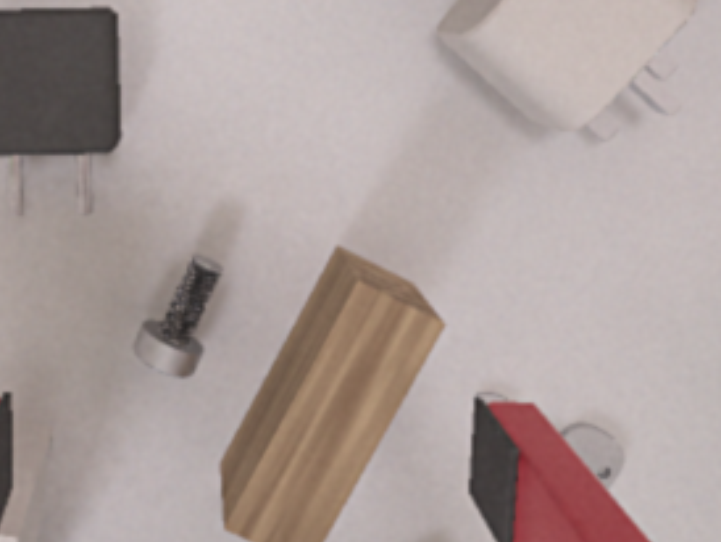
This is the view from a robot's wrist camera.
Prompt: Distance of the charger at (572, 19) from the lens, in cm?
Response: 24.4 centimetres

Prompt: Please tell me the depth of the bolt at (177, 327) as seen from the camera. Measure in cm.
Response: 27.8 centimetres

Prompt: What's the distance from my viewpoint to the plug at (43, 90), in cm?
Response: 24.7 centimetres

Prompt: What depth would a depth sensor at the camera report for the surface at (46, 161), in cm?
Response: 27.3 centimetres

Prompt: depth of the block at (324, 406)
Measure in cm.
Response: 26.4 centimetres

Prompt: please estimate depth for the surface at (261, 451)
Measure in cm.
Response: 26.9 centimetres

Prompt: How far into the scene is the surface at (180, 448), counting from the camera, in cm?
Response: 30.2 centimetres

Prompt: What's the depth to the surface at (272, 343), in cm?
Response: 29.8 centimetres

